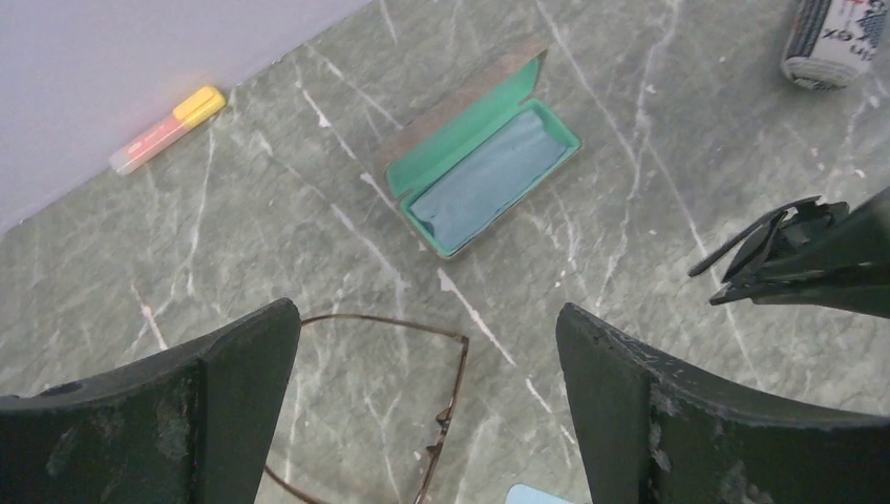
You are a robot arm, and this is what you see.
Could you tell me the width of the light-blue cloth at (x=492, y=175) (cm)?
Answer:
5.7
How far away does the light-blue cloth at (x=492, y=175) sit from the point where this was shot (cm)?
Answer:
39.2
